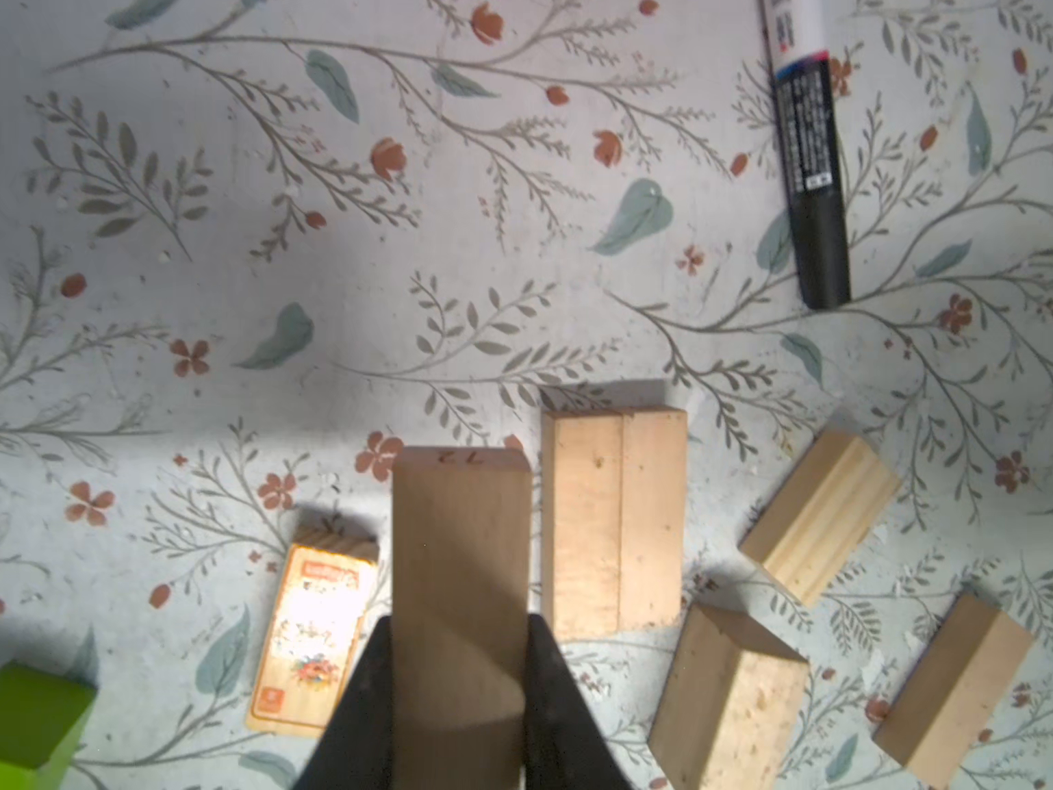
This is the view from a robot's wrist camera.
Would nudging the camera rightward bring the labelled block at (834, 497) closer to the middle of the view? Yes.
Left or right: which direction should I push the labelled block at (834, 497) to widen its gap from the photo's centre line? Right.
